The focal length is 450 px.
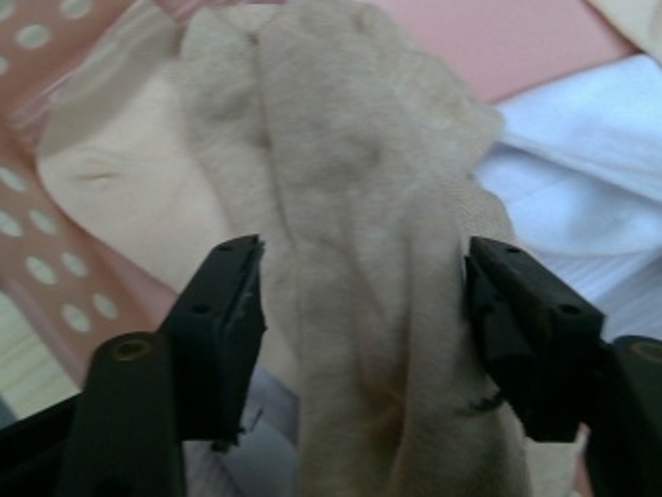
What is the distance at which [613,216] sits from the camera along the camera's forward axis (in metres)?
0.13

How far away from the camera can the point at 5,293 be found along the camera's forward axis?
0.333 ft

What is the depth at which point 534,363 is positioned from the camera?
72 millimetres

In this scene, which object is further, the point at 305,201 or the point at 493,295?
the point at 305,201

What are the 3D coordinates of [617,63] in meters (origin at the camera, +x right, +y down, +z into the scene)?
(0.098, -0.063, 0.153)

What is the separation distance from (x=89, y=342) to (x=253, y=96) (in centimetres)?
8.1

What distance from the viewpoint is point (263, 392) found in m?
0.14

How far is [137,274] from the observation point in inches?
5.80

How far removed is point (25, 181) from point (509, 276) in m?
0.14

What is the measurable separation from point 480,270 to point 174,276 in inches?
3.75

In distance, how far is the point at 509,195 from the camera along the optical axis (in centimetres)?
14.4

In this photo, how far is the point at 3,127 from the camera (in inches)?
5.48

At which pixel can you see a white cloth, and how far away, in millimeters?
(603, 195), 134 millimeters

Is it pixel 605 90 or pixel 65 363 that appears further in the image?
pixel 605 90

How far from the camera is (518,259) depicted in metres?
0.09

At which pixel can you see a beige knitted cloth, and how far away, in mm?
[365, 187], 105 mm

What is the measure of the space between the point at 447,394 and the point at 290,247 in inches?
2.25

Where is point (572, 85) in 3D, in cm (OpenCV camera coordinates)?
(8.1, -5.5, 15.1)

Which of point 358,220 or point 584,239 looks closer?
point 358,220
